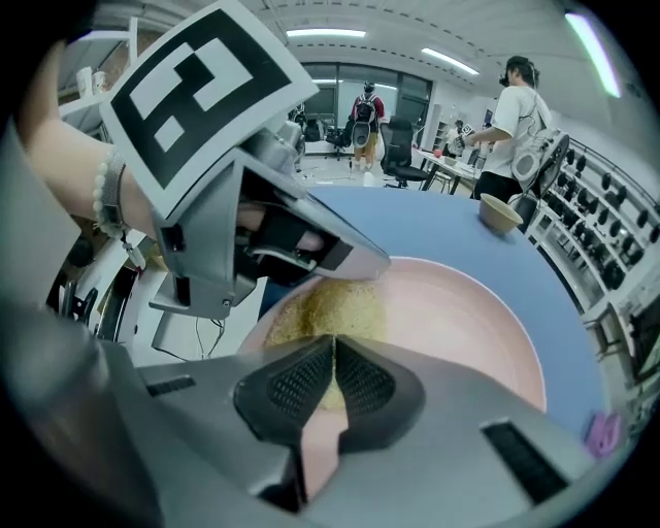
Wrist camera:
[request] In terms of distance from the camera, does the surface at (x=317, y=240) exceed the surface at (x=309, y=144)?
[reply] no
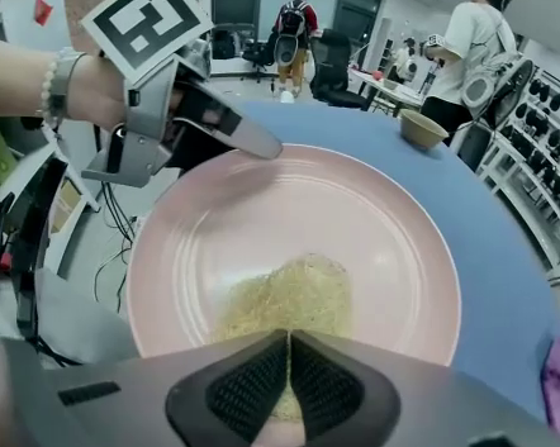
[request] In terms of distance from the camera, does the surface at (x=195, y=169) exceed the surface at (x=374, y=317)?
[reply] yes
